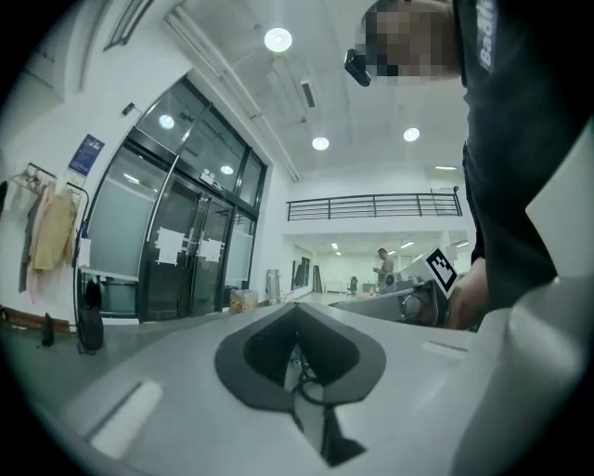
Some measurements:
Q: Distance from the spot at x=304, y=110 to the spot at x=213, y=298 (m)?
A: 4.94 metres
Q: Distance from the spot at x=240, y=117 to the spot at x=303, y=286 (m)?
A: 7.21 metres
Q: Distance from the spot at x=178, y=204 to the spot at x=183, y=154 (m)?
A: 0.89 metres
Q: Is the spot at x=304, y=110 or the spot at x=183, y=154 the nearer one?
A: the spot at x=183, y=154
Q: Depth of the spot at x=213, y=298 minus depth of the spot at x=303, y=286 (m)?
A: -4.45 metres
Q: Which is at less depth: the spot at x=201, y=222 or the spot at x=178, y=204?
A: the spot at x=178, y=204
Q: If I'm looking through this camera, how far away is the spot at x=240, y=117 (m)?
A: 2.60 metres
